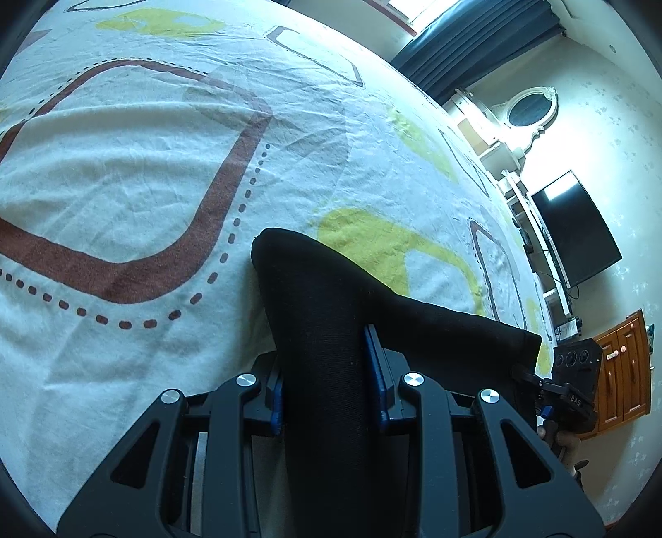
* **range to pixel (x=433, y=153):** 46 centimeters
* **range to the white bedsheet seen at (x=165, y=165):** 12 centimeters
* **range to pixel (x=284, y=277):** 11 centimeters
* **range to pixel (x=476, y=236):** 38 centimeters
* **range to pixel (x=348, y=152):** 24 centimeters
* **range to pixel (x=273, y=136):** 18 centimeters
